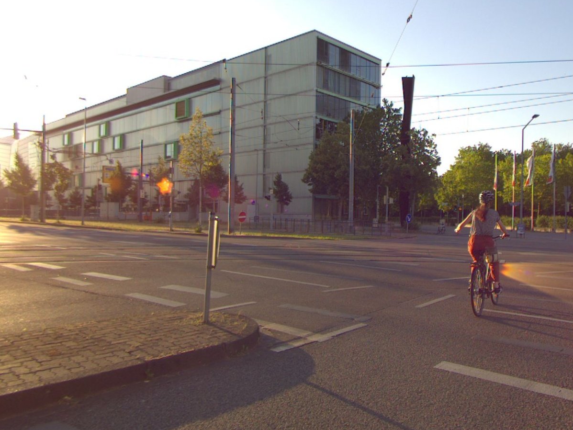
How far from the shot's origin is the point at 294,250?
13.2 m

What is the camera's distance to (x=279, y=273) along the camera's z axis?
369 inches

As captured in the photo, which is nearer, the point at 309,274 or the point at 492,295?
the point at 492,295

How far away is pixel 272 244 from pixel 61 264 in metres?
6.38

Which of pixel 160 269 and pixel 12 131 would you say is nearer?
pixel 160 269

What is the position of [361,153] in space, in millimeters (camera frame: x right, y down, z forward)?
(8620, -6739, 53128)

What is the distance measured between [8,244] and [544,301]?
51.2 ft

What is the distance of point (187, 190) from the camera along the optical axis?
250ft

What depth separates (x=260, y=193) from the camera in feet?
241

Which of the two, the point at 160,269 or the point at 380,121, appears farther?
the point at 380,121

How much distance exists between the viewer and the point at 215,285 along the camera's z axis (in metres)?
8.02

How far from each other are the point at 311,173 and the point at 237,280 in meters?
46.5

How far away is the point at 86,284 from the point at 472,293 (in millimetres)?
6316

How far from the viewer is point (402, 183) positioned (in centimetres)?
5732

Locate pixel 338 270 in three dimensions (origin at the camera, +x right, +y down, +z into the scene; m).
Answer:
(1.12, 1.13, 9.92)

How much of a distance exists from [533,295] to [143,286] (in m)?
6.26

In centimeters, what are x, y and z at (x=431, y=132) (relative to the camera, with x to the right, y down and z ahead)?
(1479, -807, 4693)

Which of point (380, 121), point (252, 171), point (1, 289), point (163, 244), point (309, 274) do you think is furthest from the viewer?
point (252, 171)

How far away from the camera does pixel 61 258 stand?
39.3ft

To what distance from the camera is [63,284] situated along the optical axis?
27.1 ft

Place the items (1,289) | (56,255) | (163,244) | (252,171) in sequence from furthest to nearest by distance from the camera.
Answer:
1. (252,171)
2. (163,244)
3. (56,255)
4. (1,289)

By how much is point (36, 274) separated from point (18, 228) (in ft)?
74.8

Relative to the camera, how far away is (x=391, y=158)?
151ft
